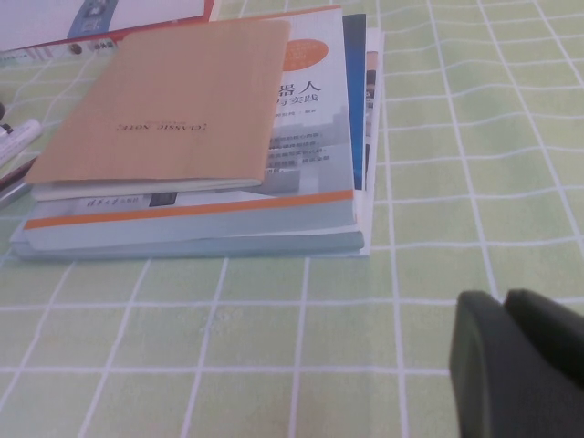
The real-world distance between pixel (x=56, y=199) and pixel (x=325, y=391) is approximately twenty-one centimetres.
The z-distance from the camera to pixel (x=297, y=346) is twenty-seven centimetres.
Along the camera's viewing axis, pixel (x=56, y=199) is thirty-five centimetres out.
Looking at pixel (x=232, y=65) and pixel (x=363, y=378), what sits nearer the lens is pixel (x=363, y=378).
